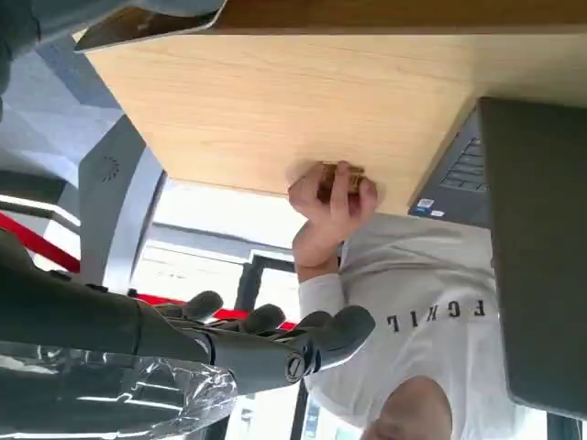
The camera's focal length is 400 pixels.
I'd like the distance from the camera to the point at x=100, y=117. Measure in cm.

200.6 cm.

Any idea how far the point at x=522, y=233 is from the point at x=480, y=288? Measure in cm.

63.8 cm.

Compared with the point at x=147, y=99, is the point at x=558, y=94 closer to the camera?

Yes.

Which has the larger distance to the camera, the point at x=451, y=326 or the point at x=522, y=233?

The point at x=451, y=326.

